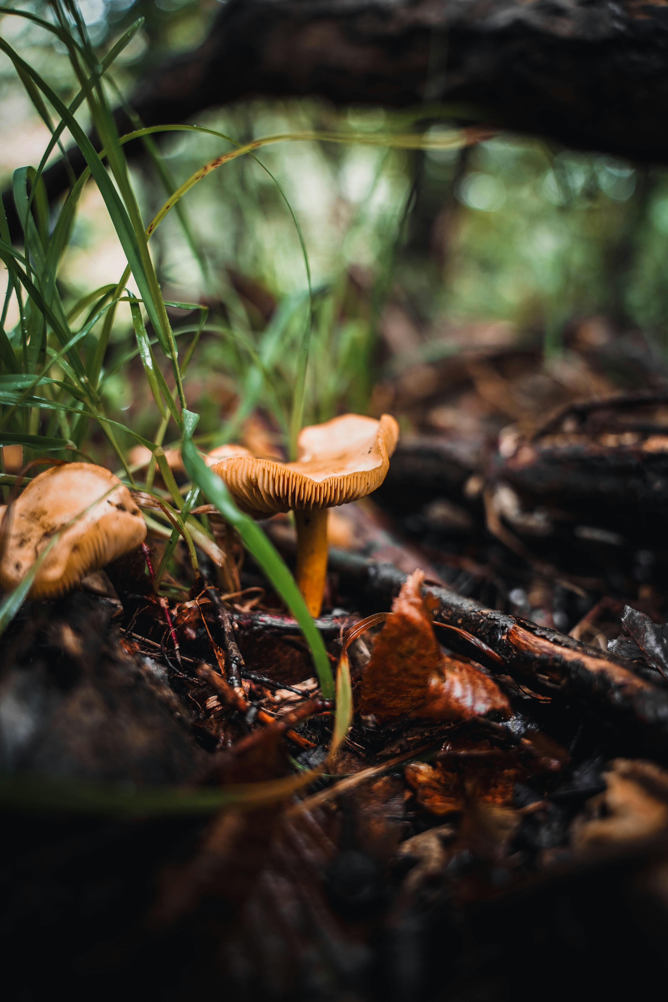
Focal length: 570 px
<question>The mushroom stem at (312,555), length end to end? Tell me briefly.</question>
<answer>Roughly 3.0 cm at its longest.</answer>
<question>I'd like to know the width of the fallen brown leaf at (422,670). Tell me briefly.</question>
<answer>Approximately 2.6 cm.</answer>
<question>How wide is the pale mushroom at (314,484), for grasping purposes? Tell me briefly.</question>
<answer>Just about 3.9 cm.</answer>
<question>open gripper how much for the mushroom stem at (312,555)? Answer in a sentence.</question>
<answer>It measures about 0.8 cm.</answer>
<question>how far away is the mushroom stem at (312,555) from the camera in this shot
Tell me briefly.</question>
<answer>About 15.9 cm.</answer>
